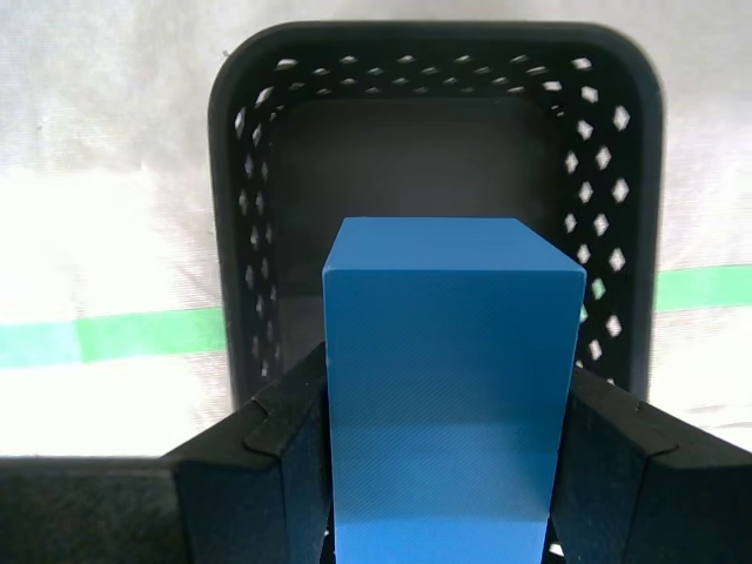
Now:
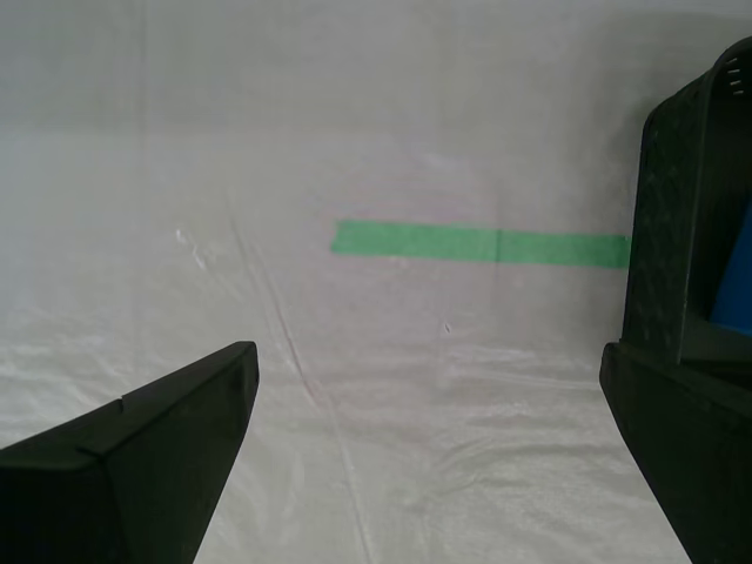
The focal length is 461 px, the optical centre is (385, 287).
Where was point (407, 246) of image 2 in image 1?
out of view
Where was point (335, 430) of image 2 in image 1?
out of view
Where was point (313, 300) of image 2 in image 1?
out of view
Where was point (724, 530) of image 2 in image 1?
on the gripper
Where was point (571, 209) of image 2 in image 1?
[181, 278]
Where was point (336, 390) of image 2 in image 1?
out of view
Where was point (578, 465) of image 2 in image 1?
out of view
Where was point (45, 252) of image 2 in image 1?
out of view
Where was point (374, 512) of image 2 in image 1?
out of view
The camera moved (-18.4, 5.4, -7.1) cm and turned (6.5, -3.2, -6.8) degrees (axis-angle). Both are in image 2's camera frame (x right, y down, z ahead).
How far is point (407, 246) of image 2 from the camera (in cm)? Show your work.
In image 1: out of view, so can't triangulate
Estimated depth ~ 26.6 cm
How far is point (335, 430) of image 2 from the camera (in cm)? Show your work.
In image 1: out of view, so can't triangulate
Estimated depth ~ 27.3 cm
